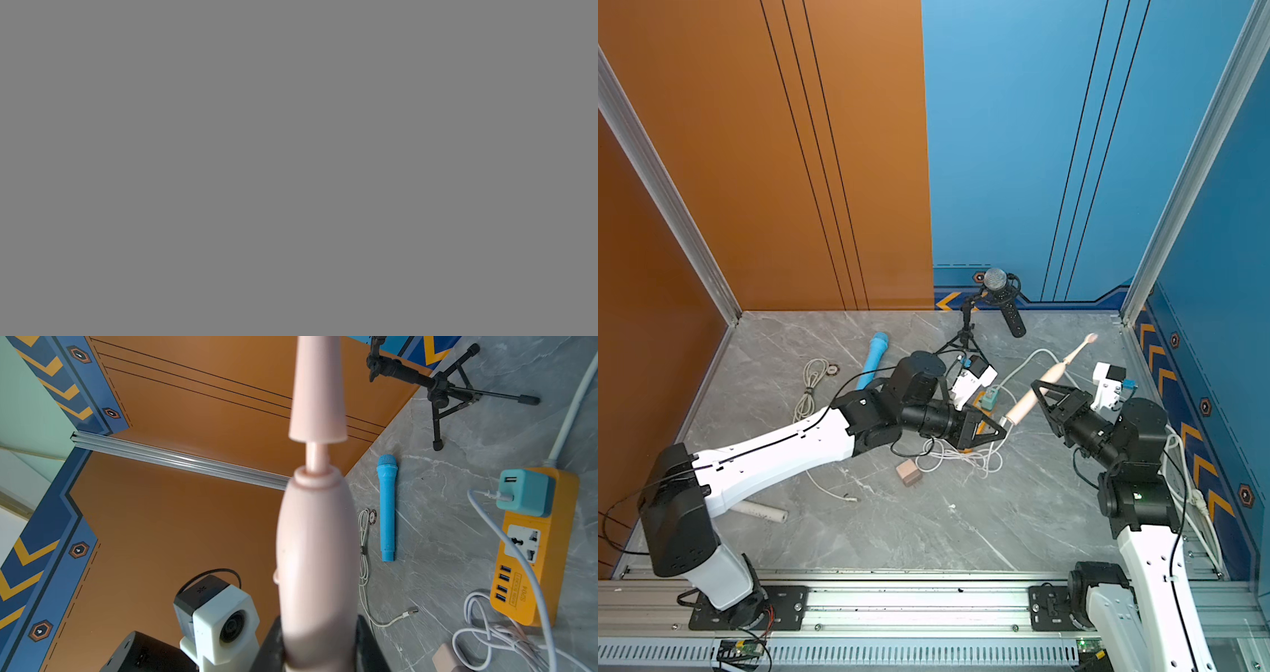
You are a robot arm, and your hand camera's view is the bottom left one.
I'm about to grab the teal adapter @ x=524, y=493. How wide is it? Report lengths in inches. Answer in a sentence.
The teal adapter @ x=524, y=493 has a width of 2 in.
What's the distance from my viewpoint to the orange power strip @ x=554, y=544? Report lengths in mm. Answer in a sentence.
Looking through the camera, the orange power strip @ x=554, y=544 is about 255 mm away.
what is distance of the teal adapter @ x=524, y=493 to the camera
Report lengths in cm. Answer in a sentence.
The teal adapter @ x=524, y=493 sits 24 cm from the camera.
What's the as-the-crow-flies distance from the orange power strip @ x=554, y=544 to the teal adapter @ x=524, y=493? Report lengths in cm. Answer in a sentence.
The real-world distance between the orange power strip @ x=554, y=544 and the teal adapter @ x=524, y=493 is approximately 7 cm.
